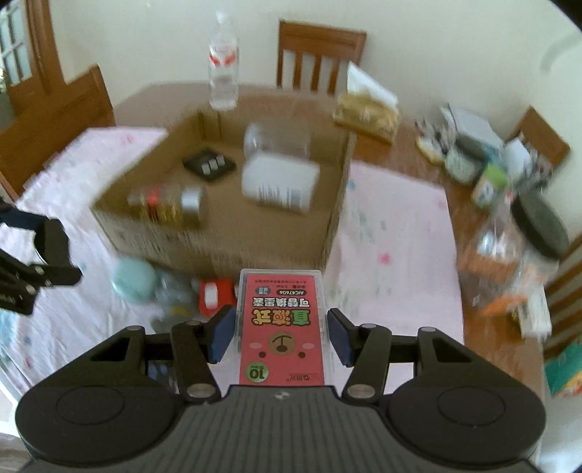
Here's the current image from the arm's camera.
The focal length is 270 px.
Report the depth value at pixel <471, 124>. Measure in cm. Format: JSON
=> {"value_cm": 89}
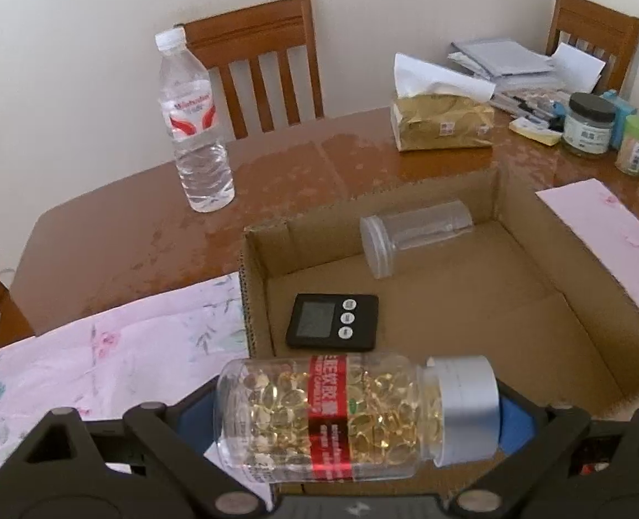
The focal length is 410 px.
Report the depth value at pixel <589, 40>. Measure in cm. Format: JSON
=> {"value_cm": 101}
